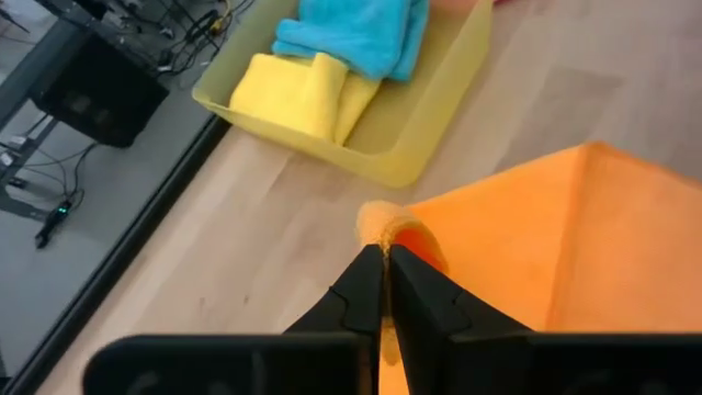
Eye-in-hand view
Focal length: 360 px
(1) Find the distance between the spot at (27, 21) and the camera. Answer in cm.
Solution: 220.6 cm
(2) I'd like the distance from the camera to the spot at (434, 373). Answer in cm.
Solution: 6.6 cm
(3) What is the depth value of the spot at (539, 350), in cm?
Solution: 3.6 cm
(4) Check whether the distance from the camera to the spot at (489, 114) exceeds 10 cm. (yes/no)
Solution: yes
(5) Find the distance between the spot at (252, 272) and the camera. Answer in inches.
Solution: 12.7 in
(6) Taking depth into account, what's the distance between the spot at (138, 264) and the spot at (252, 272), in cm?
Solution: 16.2 cm
